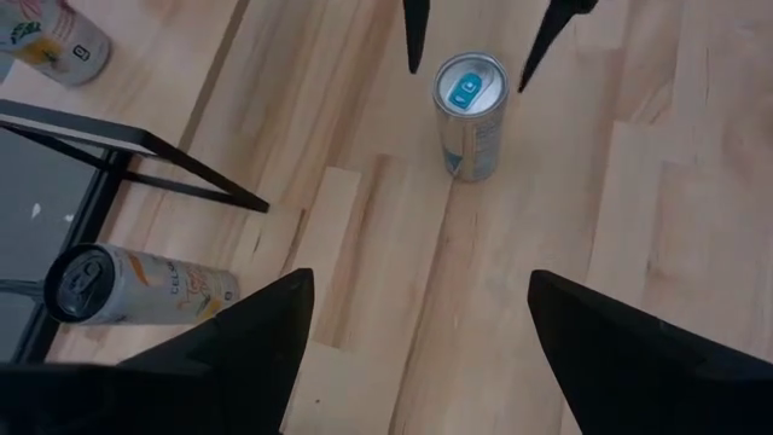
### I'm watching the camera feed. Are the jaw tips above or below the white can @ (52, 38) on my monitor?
Below.

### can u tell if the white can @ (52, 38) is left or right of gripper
Left.

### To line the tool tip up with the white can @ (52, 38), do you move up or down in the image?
Up.

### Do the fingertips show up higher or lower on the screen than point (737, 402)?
Higher.

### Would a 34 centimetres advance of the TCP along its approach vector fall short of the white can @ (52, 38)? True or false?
False.

